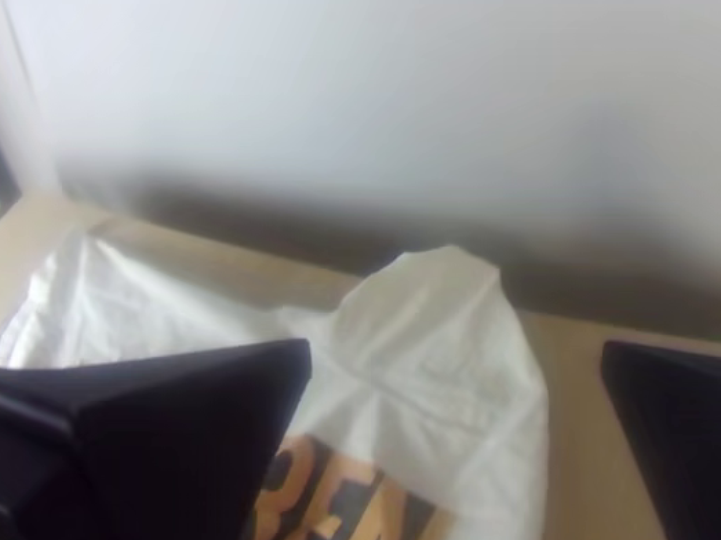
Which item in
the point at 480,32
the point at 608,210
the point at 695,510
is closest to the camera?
the point at 695,510

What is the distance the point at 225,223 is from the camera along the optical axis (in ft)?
2.784

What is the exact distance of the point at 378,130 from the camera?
0.555 m

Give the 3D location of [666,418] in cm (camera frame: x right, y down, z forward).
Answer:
(5.3, 2.8, 6.9)

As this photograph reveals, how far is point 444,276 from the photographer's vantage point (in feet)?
1.296

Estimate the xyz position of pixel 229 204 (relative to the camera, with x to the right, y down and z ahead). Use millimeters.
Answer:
(-231, -109, 802)

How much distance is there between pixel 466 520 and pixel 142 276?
38.9cm

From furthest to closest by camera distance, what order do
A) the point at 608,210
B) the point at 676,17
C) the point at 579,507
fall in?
the point at 608,210, the point at 676,17, the point at 579,507

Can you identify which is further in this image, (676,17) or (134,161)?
(134,161)

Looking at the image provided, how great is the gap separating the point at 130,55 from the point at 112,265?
1.266 feet

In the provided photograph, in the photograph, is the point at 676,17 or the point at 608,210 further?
the point at 608,210

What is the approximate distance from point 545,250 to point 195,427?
0.568 meters

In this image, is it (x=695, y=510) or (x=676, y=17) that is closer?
(x=695, y=510)

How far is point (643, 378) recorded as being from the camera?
7.9cm

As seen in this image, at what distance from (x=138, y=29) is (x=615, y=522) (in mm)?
828

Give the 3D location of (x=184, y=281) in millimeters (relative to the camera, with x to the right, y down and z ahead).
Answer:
(-178, 14, 453)

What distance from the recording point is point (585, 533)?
0.834ft

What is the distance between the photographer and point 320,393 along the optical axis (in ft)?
1.158

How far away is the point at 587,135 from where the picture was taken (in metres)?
0.439

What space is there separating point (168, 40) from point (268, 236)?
368 mm

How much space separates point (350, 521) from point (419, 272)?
0.208 m

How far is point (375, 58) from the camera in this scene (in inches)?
19.11

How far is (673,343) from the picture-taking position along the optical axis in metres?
0.338
